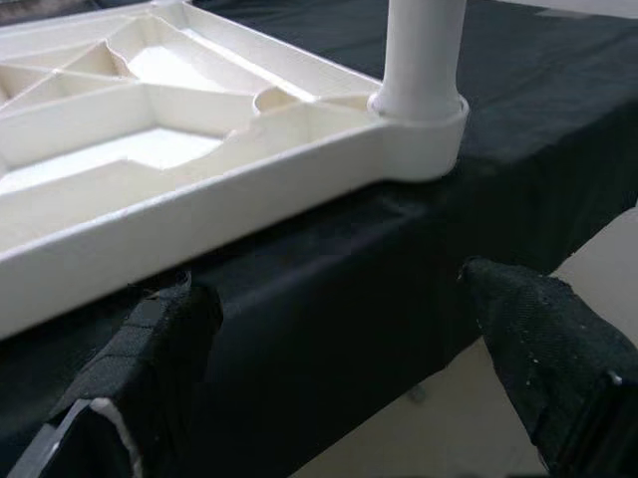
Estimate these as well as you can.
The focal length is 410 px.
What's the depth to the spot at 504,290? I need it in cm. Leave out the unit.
8.7

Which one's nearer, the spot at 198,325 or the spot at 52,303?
spot at 198,325

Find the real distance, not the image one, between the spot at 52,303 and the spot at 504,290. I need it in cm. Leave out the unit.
15.6

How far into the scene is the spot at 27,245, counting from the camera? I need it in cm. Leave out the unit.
13.8

